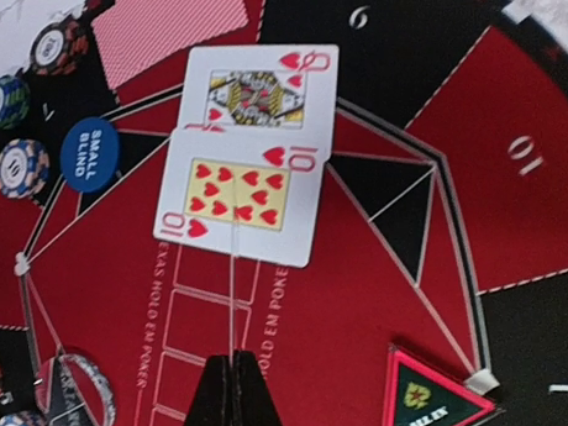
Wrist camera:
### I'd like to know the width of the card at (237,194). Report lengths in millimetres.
62 mm.

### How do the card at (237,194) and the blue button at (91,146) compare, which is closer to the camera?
The card.

